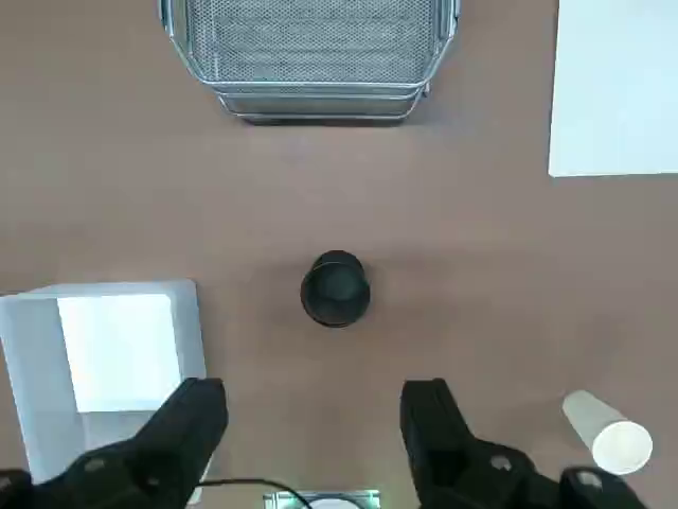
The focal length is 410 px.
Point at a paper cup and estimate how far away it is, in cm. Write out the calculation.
Location: (609, 440)
Edge pixels: (591, 453), (618, 411)
Size in the image = sqrt((618 - 591)^2 + (453 - 411)^2) = 50 px
Physical size ≈ 6.9 cm
Depth = focal length * physical size / size in the image = 410 * 6.9 / 50 = 56.6 cm
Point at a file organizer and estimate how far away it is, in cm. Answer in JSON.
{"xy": [311, 48], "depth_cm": 55.0}
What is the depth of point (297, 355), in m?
0.648
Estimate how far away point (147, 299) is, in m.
0.633
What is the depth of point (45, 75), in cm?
57.3
